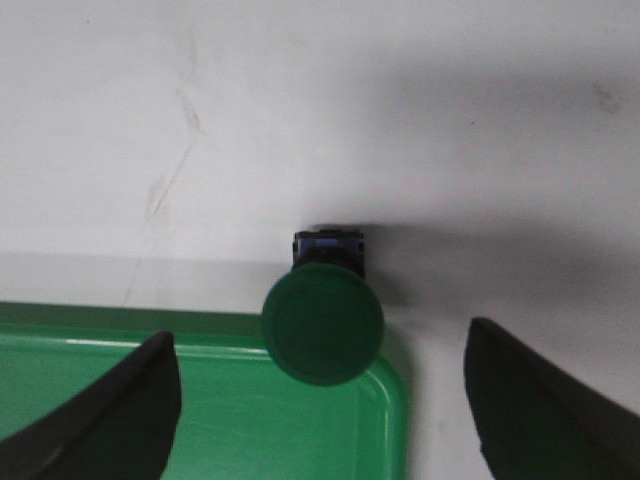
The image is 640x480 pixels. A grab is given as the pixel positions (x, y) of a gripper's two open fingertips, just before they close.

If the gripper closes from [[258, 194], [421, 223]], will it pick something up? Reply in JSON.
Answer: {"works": false, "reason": "slips"}

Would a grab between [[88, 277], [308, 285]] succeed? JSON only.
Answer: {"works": false, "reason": "finger_hits_object"}

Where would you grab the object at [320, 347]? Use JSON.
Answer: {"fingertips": [[247, 288], [406, 312]]}

